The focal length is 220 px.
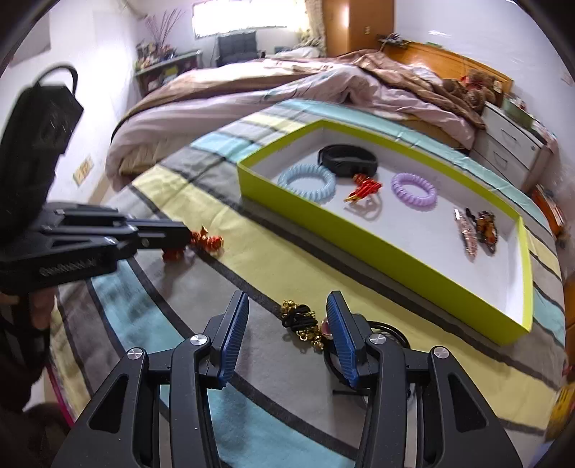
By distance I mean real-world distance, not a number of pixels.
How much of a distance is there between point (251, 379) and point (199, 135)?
2.174 ft

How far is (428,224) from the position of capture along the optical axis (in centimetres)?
17.3

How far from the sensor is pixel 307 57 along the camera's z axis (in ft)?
5.996

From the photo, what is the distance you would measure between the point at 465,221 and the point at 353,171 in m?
0.131

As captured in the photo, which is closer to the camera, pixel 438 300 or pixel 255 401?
pixel 255 401

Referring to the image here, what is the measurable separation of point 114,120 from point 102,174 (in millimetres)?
698

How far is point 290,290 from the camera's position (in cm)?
14.6

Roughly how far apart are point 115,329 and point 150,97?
0.922 meters

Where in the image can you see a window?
(244, 16)

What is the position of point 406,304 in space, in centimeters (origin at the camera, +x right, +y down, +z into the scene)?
(8.4, 4.4, 13.2)

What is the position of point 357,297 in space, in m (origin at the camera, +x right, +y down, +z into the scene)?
(0.048, 0.037, 0.140)

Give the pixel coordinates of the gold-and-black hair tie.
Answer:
(300, 320)

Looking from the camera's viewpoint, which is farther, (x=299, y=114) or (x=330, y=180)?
(x=299, y=114)

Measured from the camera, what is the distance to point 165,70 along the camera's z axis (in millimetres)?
1639

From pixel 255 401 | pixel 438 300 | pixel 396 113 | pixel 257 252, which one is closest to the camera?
pixel 255 401

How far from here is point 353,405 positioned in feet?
0.313

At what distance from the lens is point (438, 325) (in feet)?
0.391

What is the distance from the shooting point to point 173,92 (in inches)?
25.09

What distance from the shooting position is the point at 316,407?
0.097 m
